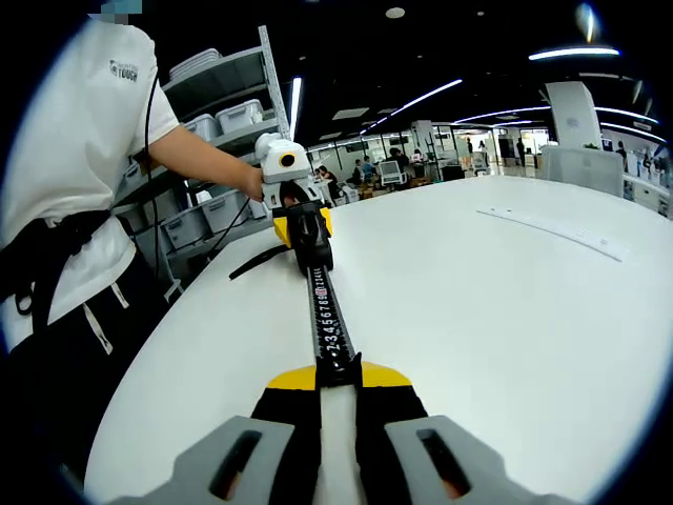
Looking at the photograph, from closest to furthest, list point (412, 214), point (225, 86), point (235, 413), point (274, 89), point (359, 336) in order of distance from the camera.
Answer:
point (235, 413) < point (359, 336) < point (412, 214) < point (274, 89) < point (225, 86)

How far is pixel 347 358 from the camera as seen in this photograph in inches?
4.63

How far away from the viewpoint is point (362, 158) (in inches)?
210.25

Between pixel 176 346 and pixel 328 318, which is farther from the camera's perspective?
pixel 176 346

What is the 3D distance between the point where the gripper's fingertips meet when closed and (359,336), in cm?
3.0

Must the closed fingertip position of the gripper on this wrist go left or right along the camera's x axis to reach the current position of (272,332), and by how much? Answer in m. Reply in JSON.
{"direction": "left", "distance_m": 0.063}

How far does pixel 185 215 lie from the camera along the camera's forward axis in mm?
1235

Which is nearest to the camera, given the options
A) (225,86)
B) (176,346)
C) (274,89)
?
(176,346)

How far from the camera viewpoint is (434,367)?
0.361 feet

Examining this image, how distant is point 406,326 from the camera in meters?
0.150

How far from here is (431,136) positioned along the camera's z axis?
4.788 metres

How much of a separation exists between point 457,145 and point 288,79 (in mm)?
4494

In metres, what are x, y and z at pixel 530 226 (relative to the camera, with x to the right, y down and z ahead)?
(0.280, -0.049, 0.237)

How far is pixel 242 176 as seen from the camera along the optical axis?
0.368 metres

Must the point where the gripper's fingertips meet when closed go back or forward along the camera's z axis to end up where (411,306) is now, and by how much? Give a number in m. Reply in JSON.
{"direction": "forward", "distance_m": 0.043}

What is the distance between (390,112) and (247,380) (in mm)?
6062

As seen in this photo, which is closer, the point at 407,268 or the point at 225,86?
the point at 407,268

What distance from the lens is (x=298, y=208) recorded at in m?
0.268

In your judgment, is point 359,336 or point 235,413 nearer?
point 235,413

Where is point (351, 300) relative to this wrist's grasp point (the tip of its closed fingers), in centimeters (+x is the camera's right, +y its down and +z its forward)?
(0.6, -2.5, 7.4)

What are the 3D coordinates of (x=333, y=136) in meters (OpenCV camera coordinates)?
(-0.182, -3.242, 5.215)

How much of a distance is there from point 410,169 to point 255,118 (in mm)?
4492

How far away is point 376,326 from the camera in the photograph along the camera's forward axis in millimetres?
159

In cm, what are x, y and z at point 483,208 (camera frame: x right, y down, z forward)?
(27.6, -9.9, 36.0)

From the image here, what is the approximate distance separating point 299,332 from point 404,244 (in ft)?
0.612

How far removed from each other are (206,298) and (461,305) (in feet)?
1.059

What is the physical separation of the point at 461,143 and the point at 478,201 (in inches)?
234.43
